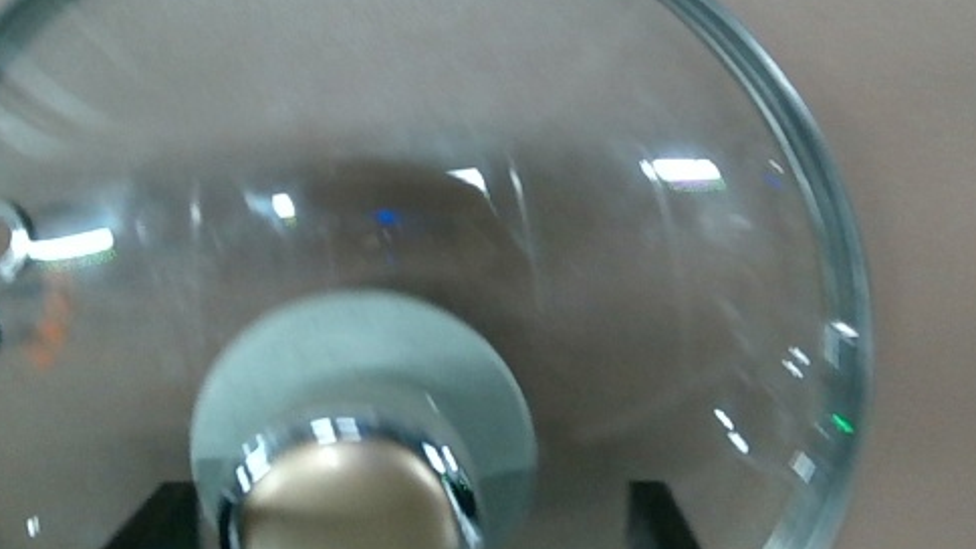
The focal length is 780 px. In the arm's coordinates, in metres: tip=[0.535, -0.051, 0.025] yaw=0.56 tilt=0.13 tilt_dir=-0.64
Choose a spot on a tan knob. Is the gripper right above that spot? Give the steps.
Tan knob: pixel (353, 529)
Spot straight below the gripper: (415, 504)
Gap right in the image ≈ -0.010 m
Gap up in the image ≈ 0.012 m, after correcting for the viewing angle (in raw pixels, the point is below the landing spot)
Image right, in the arm's axes = (cos(yaw), sin(yaw)) = (cos(0.56), sin(0.56)) = (0.847, 0.531)
Image up, in the arm's axes = (-sin(yaw), cos(yaw)) = (-0.531, 0.847)
Move = gap right × image right + gap up × image up = -0.010 × (0.847, 0.531) + 0.012 × (-0.531, 0.847) = (-0.015, 0.005) m
Goal = tip + move = (0.535, -0.051) + (-0.015, 0.005) = (0.520, -0.046) m
Length of the move = √((-0.015)² + 0.005²) = 0.016 m
Lined up (within 0.02 m)? 0.016 < 0.02, so yes
